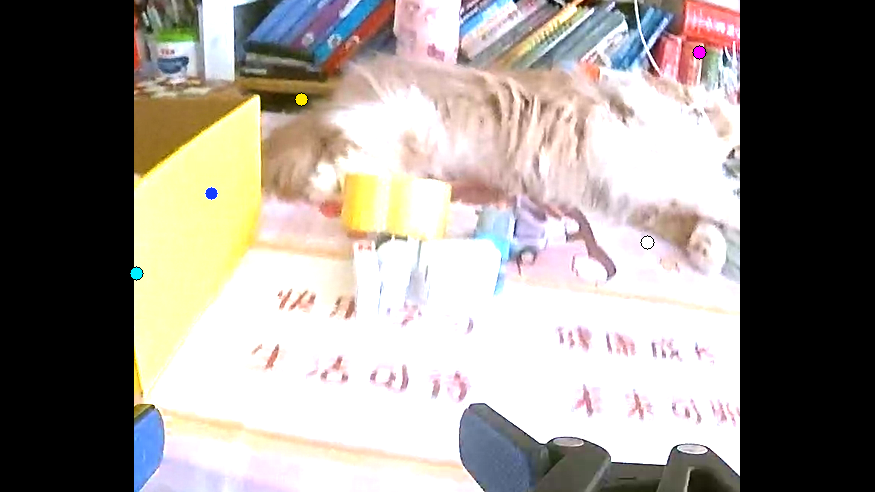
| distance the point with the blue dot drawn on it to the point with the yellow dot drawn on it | 49.3 cm. |
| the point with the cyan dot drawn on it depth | 24.9 cm. |
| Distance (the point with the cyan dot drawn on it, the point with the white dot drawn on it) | 46.2 cm. |
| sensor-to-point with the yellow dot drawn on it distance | 79.0 cm. |
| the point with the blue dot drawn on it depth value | 33.4 cm. |
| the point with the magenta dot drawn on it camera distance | 77.5 cm. |
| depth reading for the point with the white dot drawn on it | 54.2 cm. |
